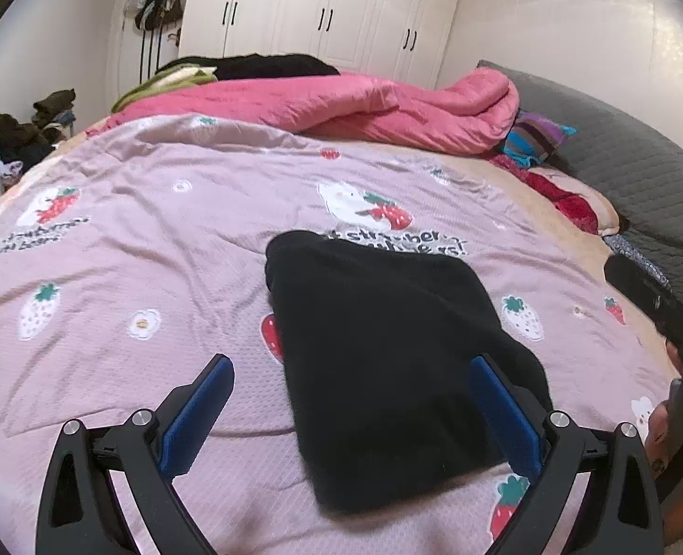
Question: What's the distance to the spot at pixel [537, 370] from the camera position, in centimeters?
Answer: Estimated at 18 cm.

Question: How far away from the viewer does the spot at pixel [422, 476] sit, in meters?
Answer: It's 0.13 m away.

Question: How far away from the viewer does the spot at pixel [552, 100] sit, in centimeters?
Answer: I'd say 106 cm.

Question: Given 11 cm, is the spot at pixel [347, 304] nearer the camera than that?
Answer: No.

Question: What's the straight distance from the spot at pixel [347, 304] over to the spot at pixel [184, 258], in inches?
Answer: Around 8 in, point to point.

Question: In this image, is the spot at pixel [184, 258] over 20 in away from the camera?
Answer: No.

